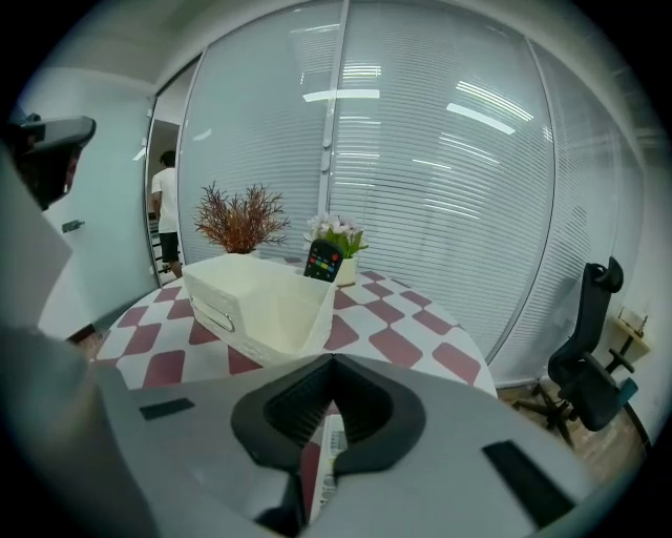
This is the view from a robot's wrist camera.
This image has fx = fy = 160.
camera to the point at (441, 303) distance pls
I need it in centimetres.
65.6

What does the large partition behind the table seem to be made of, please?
Glass, with blinds

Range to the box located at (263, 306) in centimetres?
18.8

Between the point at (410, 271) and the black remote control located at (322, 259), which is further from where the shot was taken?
point at (410, 271)

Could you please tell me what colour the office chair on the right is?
The office chair is black.

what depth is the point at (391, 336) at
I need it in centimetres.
26.5

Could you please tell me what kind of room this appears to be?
An office or meeting room

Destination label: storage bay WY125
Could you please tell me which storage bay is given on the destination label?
WY125

